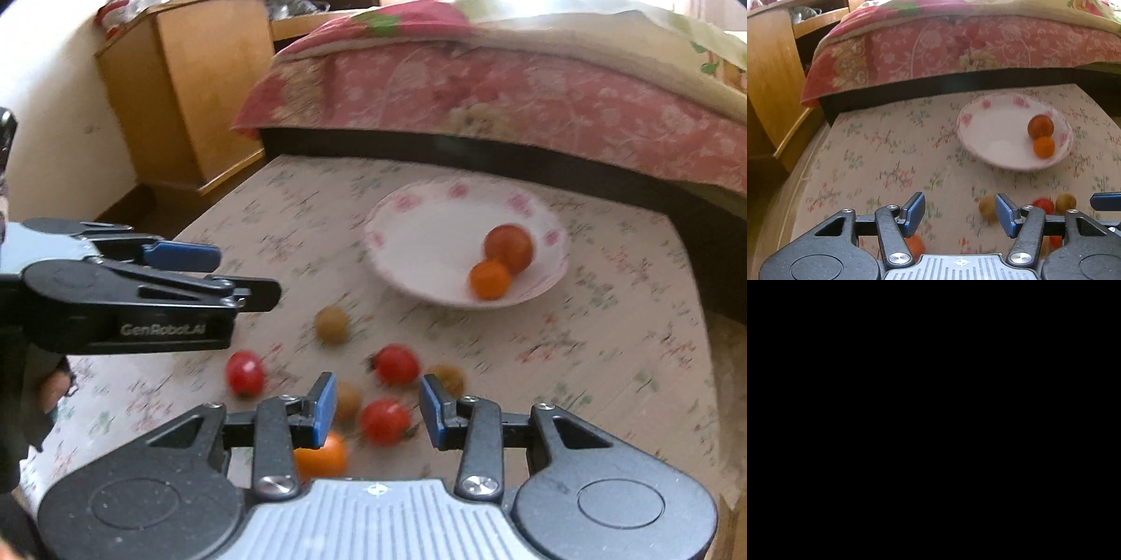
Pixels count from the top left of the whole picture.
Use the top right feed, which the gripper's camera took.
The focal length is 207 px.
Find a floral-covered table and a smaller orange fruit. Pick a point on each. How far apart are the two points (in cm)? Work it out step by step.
Floral-covered table: at (885, 157), depth ≈ 30.4 cm
Smaller orange fruit: at (1044, 146), depth ≈ 27.3 cm
Gap across the image ≈ 23.4 cm
Depth gap = 30.4 - 27.3 = 3.1 cm
Straight-line distance = sqrt(gap across the image^2 + depth gap^2) = sqrt(23.4^2 + 3.1^2) = 23.6 cm
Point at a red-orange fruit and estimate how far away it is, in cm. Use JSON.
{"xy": [1040, 126], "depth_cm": 28.8}
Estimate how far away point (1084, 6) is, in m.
0.521
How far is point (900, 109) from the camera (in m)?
0.396
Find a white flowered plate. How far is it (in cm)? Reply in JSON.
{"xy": [989, 134], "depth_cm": 32.7}
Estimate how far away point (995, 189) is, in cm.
26.2
